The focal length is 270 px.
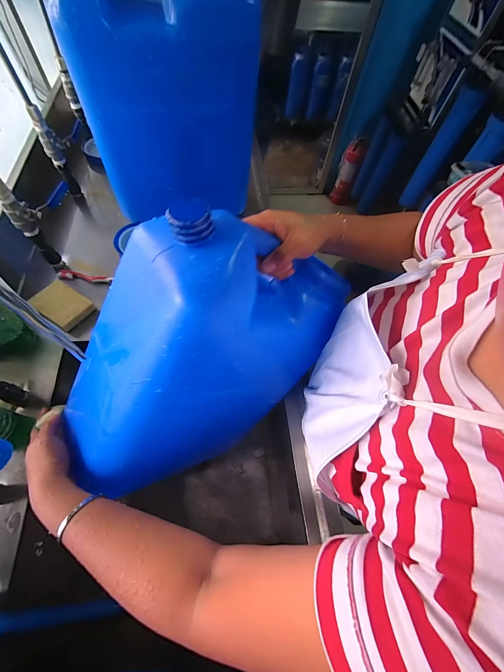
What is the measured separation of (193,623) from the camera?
0.227m

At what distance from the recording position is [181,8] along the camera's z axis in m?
0.403

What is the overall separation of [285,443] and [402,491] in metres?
0.673

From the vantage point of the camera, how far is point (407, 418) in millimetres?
199

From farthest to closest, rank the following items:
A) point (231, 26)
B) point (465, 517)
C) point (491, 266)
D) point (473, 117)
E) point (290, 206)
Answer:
1. point (290, 206)
2. point (473, 117)
3. point (231, 26)
4. point (491, 266)
5. point (465, 517)

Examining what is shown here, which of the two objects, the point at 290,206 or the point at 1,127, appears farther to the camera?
the point at 290,206

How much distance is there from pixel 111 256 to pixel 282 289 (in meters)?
0.712

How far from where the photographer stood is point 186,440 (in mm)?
362

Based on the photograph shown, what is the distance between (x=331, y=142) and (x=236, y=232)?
88.56 inches

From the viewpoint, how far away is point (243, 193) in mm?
687

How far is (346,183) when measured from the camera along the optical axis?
2019 mm

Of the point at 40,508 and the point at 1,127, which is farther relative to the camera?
the point at 1,127

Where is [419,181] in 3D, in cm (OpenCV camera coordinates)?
(86.3, -80.0, 137.7)

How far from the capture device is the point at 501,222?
0.699 ft

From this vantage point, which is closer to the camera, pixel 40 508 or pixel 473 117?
pixel 40 508

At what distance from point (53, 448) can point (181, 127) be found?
0.576 metres

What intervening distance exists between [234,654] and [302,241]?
0.388m

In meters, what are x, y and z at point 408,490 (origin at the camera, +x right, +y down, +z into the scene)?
(0.103, 0.101, 0.176)

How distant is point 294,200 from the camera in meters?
2.198

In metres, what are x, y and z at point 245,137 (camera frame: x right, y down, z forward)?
(-0.013, -0.419, 0.563)

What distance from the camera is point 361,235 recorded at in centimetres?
37.1

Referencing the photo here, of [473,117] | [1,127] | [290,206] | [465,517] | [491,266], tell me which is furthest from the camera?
[290,206]

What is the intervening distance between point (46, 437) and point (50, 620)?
269 millimetres
